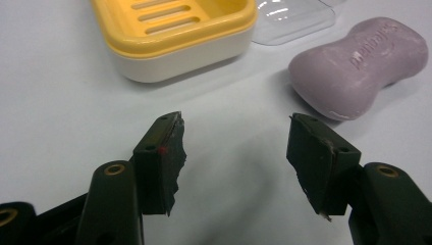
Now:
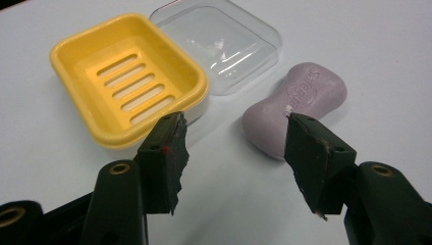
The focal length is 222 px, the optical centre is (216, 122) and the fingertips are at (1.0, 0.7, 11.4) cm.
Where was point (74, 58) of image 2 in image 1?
out of view
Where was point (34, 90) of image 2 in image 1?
out of view
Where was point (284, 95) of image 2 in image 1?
[351, 41]
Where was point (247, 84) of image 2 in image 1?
[296, 38]
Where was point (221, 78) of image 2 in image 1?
[268, 21]
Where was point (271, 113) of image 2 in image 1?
[333, 56]
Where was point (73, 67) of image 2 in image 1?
out of view
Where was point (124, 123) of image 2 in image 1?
[139, 31]
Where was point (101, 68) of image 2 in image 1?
out of view
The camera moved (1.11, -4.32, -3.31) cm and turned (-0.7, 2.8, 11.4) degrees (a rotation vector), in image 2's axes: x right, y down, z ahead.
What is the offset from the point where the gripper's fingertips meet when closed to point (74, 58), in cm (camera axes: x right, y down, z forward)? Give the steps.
Same point in image 1: out of view, so can't triangulate
Depth ≈ 20.2 cm
Right of the camera = (x - centre x) * depth / focal length = (74 - 216) * 20.2 / 222 = -12.9 cm
Down from the camera = (y - centre y) * depth / focal length = (58 - 122) * 20.2 / 222 = -5.8 cm
Offset = (right, down, depth) - fingertips = (-12.9, -5.8, 20.2) - (1.0, 0.7, 11.4) = (-13.9, -6.5, 8.8) cm
Would the fingertips close on that exact spot? no
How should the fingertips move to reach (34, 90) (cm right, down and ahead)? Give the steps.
Same point in image 1: out of view, so can't triangulate
Depth ≈ 21.5 cm
Right of the camera ≈ -17.9 cm
Down from the camera ≈ -3.2 cm
Offset = (right, down, depth) - fingertips = (-17.9, -3.2, 21.5) - (1.0, 0.7, 11.4) = (-18.9, -3.9, 10.1) cm
Would the fingertips close on that exact spot? no
